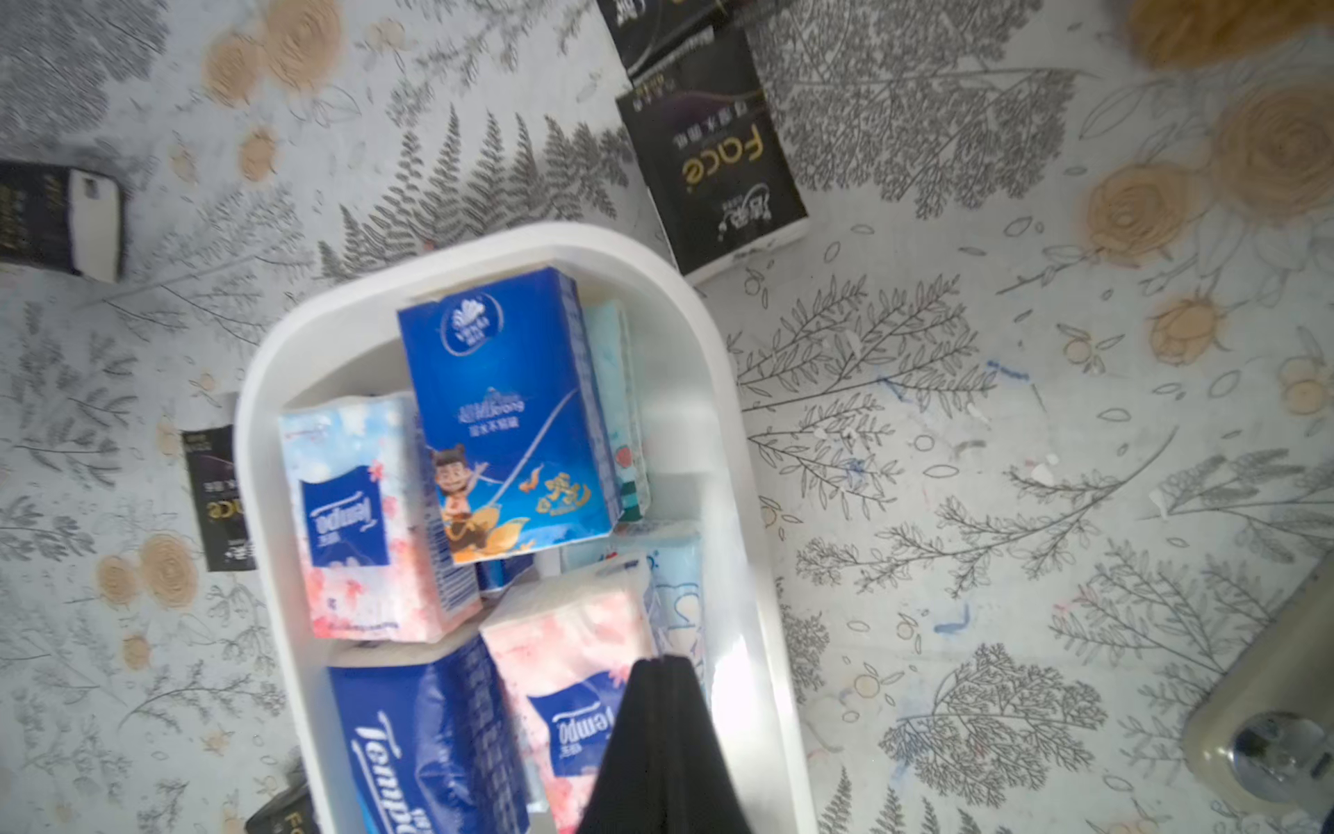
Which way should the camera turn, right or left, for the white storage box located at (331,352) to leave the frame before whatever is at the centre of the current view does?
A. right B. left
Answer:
A. right
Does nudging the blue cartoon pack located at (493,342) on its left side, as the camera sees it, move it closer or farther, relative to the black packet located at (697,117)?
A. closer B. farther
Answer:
A. closer
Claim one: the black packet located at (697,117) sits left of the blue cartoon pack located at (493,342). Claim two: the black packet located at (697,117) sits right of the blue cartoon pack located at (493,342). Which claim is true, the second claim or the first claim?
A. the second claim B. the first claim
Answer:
A. the second claim
